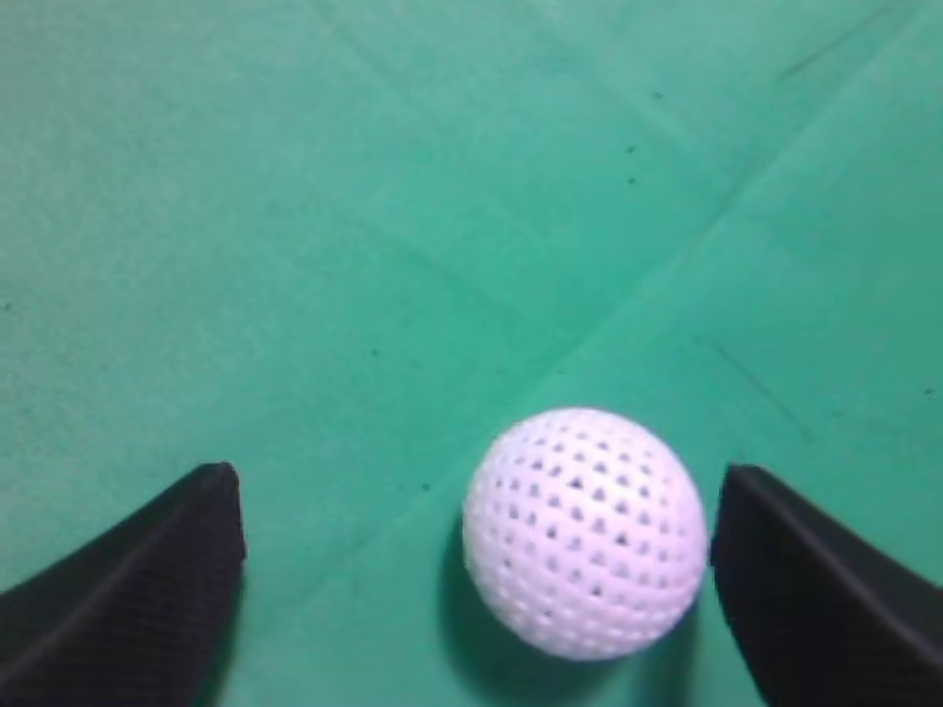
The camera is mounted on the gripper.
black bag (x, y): can't see any black bag
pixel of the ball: 585,532
